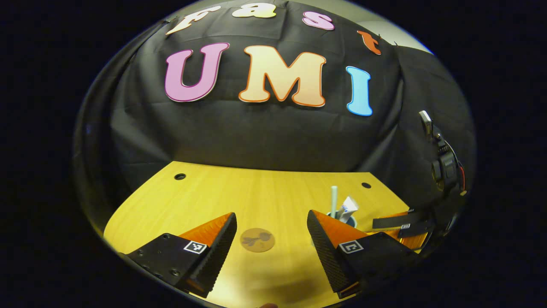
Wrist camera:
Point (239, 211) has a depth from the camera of 37 cm.
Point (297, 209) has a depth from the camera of 40 cm.
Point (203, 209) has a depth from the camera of 35 cm.
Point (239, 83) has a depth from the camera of 43 cm.
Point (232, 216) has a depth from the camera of 13 cm.
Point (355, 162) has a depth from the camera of 63 cm.
